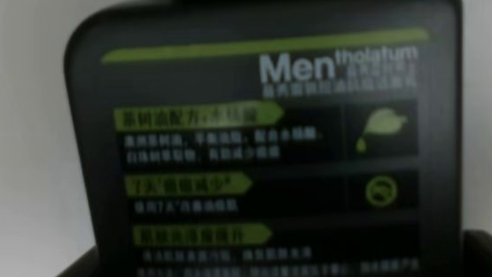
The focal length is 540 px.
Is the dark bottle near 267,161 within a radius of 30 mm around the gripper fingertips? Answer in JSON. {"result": false}
